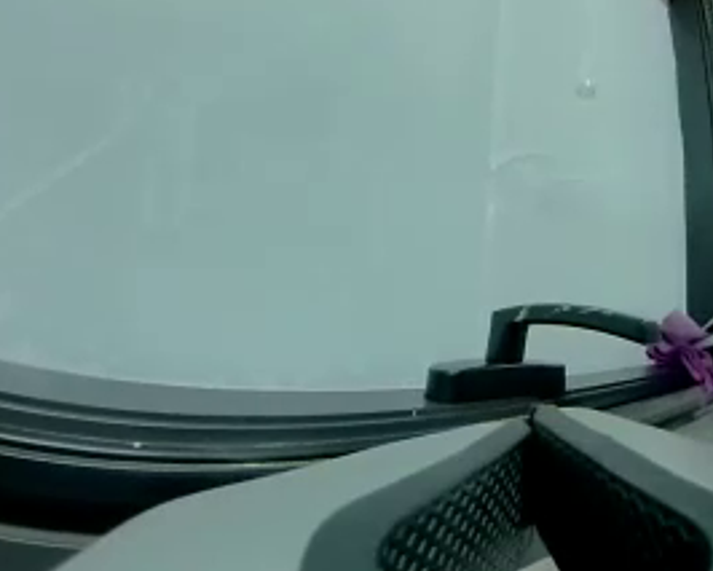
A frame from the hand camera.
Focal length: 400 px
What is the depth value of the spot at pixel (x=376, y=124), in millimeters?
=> The camera is 280 mm from the spot at pixel (x=376, y=124).
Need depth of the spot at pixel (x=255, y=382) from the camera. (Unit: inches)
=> I'd say 10.0 in.
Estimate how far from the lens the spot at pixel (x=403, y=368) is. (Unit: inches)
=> Around 11.3 in.
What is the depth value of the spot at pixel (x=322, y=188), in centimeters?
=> About 26.7 cm from the camera.
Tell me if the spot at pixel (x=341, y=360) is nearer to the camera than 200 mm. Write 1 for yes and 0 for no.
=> 0
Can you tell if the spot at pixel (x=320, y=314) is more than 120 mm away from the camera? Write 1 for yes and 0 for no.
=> 1
